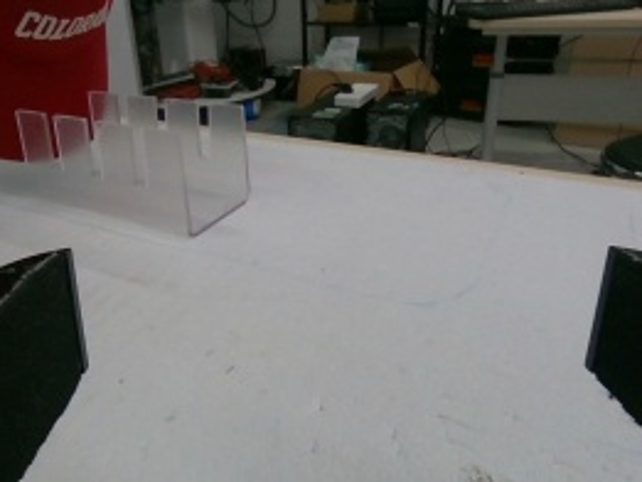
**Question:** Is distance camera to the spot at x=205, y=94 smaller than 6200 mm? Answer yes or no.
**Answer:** yes

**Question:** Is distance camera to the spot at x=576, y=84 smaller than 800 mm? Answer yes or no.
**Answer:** no

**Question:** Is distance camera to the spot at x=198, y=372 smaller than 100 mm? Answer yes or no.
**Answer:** no

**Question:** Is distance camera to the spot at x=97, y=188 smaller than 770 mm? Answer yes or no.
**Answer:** yes

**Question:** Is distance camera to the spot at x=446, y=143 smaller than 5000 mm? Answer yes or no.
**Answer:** yes

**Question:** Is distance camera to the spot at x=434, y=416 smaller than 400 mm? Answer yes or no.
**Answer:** yes

